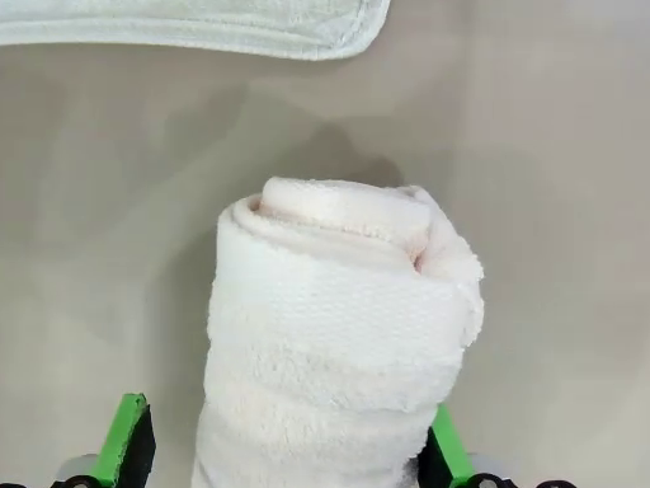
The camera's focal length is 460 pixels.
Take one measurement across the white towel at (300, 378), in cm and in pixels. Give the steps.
Real size ≈ 6.2 cm
Endpoints: (206, 369), (447, 392)
Size in pixels = √((447 − 206)² + (392 − 369)²) = 242 px
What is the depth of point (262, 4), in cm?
11.7
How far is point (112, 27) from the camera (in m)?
0.128
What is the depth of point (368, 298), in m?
0.097
